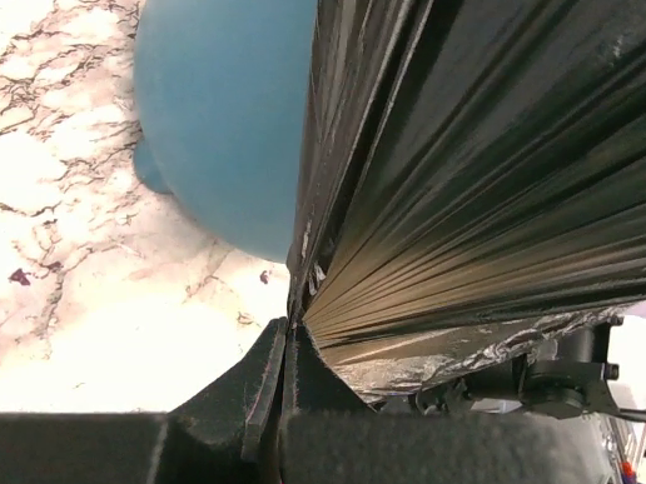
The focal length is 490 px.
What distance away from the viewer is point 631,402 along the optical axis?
38.3cm

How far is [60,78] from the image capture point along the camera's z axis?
263mm

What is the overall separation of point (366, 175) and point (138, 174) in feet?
0.679

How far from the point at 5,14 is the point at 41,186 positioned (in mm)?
88

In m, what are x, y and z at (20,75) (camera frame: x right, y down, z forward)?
(-0.154, -0.085, 0.248)

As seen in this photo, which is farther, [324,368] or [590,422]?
[590,422]

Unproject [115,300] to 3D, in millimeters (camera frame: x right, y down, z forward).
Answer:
(-115, 33, 266)

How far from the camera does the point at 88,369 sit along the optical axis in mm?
250

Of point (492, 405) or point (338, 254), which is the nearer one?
point (338, 254)

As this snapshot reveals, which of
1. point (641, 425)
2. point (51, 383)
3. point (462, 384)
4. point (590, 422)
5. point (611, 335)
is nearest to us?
point (51, 383)

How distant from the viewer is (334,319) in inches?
5.57

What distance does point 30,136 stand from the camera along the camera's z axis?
247 mm

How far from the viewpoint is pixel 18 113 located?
245 mm

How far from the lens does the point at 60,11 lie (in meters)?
0.267

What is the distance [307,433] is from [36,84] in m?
0.282

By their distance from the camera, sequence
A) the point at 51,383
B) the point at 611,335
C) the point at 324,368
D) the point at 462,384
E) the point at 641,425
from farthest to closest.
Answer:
the point at 641,425, the point at 462,384, the point at 611,335, the point at 51,383, the point at 324,368

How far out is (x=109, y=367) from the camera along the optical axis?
0.258m

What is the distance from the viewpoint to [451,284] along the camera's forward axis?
0.128 meters

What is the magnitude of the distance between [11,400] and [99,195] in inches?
4.45

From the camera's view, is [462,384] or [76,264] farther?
[462,384]

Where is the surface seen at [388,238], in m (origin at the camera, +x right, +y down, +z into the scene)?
(0.016, -0.001, 0.123)

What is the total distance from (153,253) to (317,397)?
0.225 meters

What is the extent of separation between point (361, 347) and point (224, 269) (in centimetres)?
18.7
